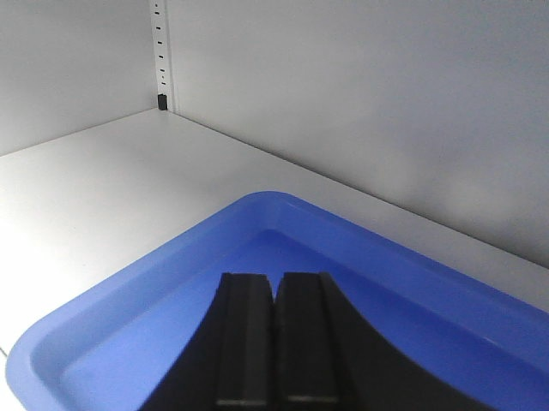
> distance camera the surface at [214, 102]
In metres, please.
0.583 metres
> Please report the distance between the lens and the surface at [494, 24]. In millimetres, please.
341 millimetres
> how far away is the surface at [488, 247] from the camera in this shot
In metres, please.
0.399 metres
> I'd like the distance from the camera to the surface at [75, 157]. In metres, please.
0.514 metres
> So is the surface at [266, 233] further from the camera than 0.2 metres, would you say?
yes
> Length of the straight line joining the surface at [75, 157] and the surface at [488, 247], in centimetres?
46.4 centimetres
